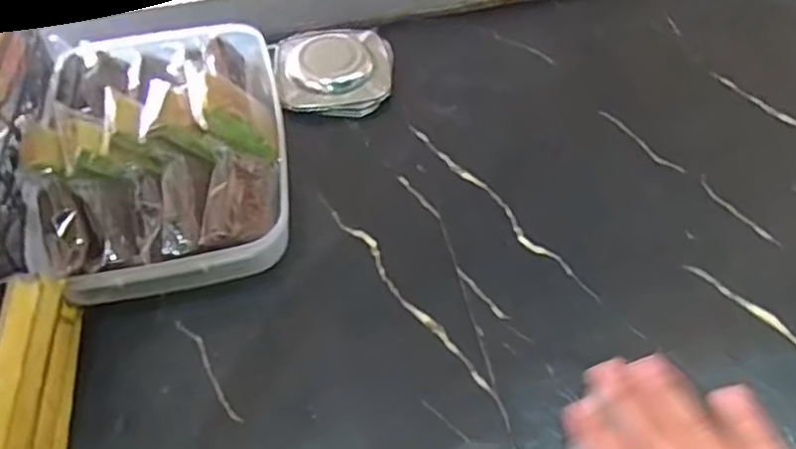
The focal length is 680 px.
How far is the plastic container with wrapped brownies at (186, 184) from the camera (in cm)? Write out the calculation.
Edge pixels: (152, 33), (152, 296)
Real size ≈ 21.7 cm
Apparent size = 296 − 33 = 263 px
Distance = focal length × real size / apparent size = 680 × 21.7 / 263 = 56.1 cm
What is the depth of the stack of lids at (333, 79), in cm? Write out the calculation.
Edge pixels: (275, 73), (392, 73)
Real size ≈ 11.4 cm
Apparent size = 392 − 275 = 117 px
Distance = focal length × real size / apparent size = 680 × 11.4 / 117 = 66.3 cm
